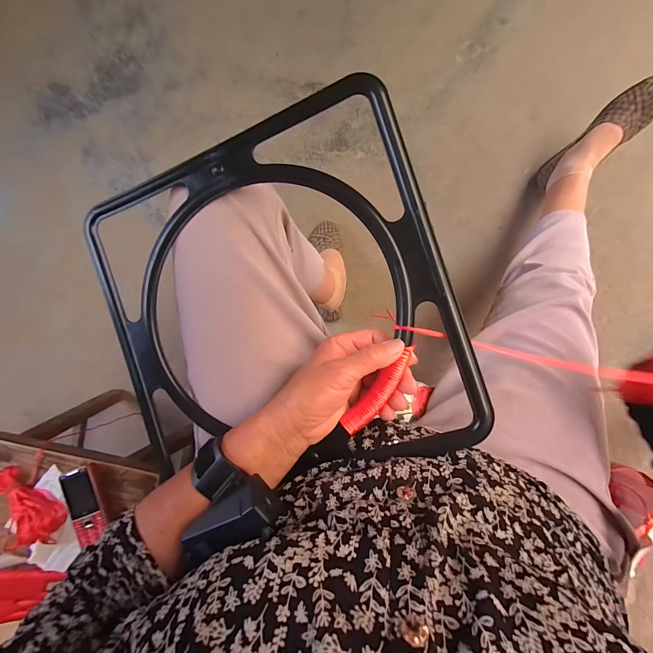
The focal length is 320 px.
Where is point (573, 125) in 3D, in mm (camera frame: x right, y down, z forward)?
(621, -507, 796)

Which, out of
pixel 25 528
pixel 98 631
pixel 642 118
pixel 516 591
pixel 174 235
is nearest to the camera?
pixel 516 591

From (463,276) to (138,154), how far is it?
100.5cm

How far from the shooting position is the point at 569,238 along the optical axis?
59.2 cm

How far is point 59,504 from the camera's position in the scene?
1.733ft

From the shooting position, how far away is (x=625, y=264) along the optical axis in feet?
2.485

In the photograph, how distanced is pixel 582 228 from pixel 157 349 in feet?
2.465

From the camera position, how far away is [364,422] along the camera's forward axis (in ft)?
0.933

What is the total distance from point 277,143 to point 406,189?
2.547 ft

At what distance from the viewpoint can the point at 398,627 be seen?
152 millimetres

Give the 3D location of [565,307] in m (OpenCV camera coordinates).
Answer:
(0.347, -0.028, 0.458)

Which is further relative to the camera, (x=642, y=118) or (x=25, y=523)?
(x=642, y=118)

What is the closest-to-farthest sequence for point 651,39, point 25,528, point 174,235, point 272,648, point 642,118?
point 272,648
point 174,235
point 25,528
point 642,118
point 651,39

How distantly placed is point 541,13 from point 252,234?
3.651ft

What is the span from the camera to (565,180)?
68.9cm

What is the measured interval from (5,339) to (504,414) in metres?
2.131

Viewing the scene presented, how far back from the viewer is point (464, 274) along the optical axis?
81.7cm

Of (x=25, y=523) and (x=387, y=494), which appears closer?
(x=387, y=494)

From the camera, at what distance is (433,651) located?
0.472 feet

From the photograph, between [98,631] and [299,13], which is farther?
[299,13]

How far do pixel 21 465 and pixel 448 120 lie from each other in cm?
121.4

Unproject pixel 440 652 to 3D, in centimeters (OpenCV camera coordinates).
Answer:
(5.2, 15.0, 14.5)

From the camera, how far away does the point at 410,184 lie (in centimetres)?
26.7
